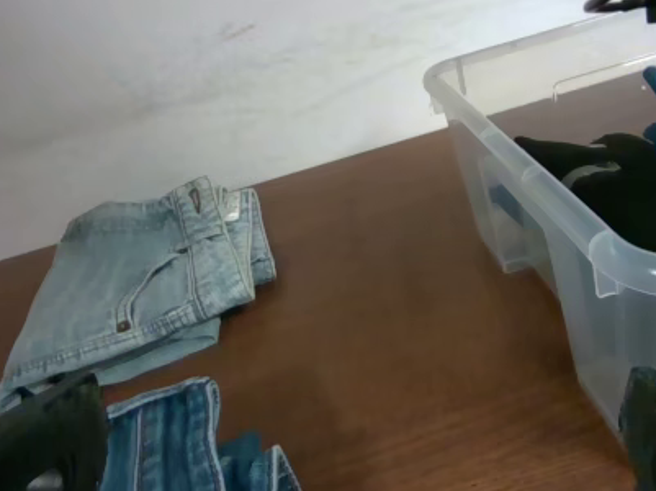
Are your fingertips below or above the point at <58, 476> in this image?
Above.

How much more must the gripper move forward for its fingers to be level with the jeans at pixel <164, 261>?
13.1 in.

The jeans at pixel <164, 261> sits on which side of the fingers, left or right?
Left.

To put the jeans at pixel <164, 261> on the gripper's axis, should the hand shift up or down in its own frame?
Down.

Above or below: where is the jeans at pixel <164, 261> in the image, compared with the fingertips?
Above.

